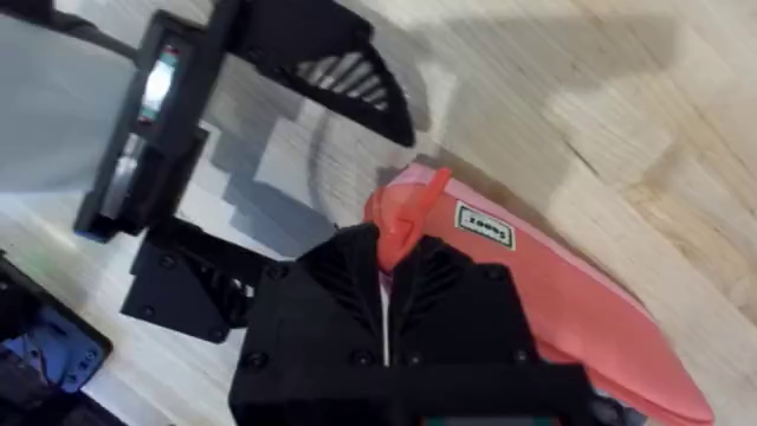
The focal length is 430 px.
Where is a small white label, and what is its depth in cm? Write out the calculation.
Position in the image: (485, 225)
Endpoints: (456, 212), (514, 241)
Span in the image = √((514 - 456)² + (241 - 212)²) = 65 px
Physical span ≈ 3.6 cm
Distance from the camera = focal length · physical span / span in the image = 430 · 3.6 / 65 = 23.8 cm
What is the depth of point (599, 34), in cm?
25.8
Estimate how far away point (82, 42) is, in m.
0.15
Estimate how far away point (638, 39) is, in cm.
25.6
